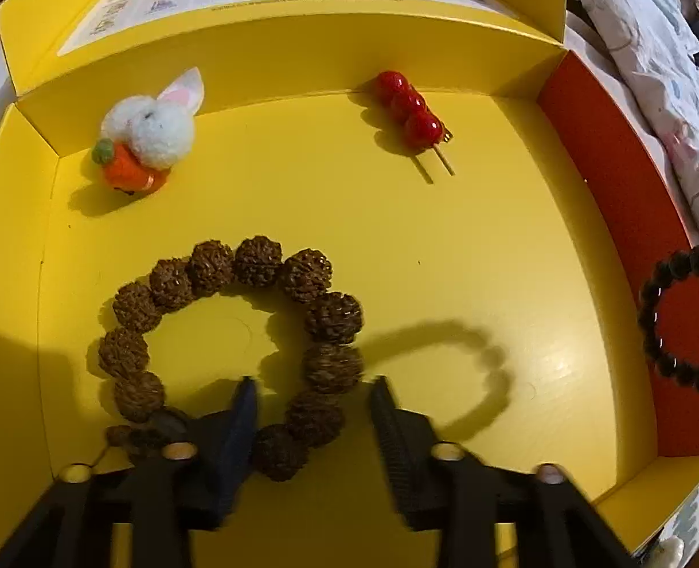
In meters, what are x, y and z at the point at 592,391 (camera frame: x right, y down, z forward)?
(0.123, 0.051, 0.140)

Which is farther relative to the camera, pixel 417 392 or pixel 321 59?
pixel 321 59

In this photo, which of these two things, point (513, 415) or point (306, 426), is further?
point (513, 415)

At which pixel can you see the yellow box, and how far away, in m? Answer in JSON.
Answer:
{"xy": [422, 279], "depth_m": 0.146}

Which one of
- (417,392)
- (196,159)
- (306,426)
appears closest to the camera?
(306,426)

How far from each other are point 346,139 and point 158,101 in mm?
92

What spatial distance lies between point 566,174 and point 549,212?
0.042m

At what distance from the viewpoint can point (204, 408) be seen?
119mm

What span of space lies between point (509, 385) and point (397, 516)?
7.0 cm

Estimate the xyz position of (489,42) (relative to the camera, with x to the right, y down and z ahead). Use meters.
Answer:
(0.086, -0.139, 0.160)

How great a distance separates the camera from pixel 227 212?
147mm

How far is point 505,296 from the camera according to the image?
0.149 m

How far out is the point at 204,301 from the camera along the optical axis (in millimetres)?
133

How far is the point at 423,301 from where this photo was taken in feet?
0.469

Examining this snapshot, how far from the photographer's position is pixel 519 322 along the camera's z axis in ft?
0.477

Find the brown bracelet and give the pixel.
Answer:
(231, 348)

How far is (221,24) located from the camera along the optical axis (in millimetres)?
122

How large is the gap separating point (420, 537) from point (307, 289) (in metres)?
0.109

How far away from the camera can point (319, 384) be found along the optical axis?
11.4 cm

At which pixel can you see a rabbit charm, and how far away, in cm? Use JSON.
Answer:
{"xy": [149, 139], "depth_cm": 11.9}
